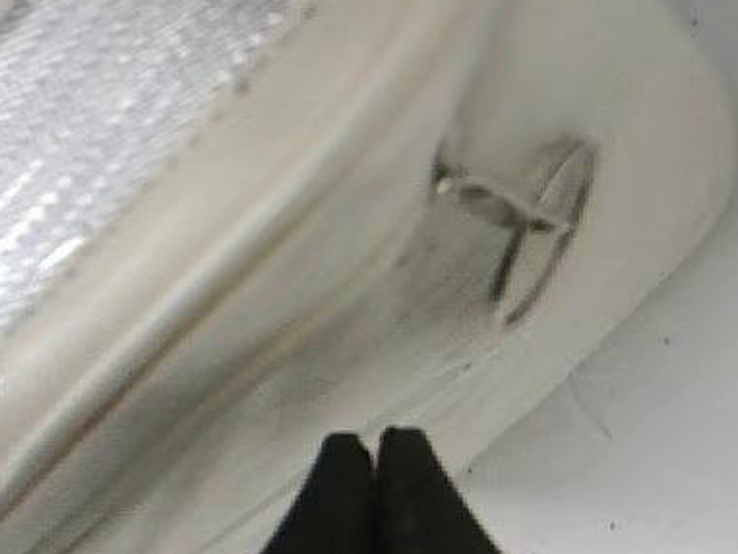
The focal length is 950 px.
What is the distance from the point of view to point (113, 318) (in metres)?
0.09

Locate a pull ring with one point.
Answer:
(533, 225)

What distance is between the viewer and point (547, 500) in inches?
7.40

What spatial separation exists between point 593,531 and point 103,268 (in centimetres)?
12.4

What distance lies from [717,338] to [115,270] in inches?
4.77

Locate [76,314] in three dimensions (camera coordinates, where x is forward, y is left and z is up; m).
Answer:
(0.095, 0.029, -0.004)

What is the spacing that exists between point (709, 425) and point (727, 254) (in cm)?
3.2

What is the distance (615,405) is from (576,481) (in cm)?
1.7

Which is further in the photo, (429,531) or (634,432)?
(634,432)

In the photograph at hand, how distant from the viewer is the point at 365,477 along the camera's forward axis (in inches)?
4.07

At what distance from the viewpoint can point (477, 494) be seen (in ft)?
0.64

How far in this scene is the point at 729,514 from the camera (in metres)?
0.17

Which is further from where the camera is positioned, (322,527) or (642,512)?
(642,512)

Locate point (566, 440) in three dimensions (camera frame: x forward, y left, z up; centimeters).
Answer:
(18.7, -3.9, -3.3)

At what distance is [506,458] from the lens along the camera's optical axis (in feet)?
0.63

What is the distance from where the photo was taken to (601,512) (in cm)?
18.3

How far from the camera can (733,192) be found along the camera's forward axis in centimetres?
17.6

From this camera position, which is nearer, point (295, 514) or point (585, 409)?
point (295, 514)
